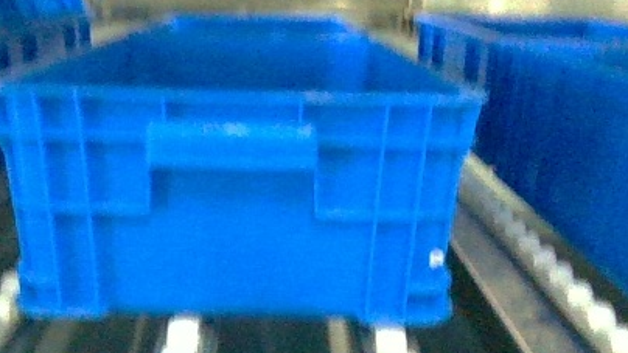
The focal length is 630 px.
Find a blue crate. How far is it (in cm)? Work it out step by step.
Position in the image: (196, 168)
Opposite edges: (6, 164), (457, 174)
Span in pixels = sqrt((457 - 6)**2 + (174 - 164)**2) = 451 px
True span ~ 29.0 cm
Distance = focal length * true span / span in pixels = 630 * 29.0 / 451 = 40.5 cm
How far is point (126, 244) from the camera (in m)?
0.423
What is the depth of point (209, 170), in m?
0.399
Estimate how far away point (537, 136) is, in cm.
67.4
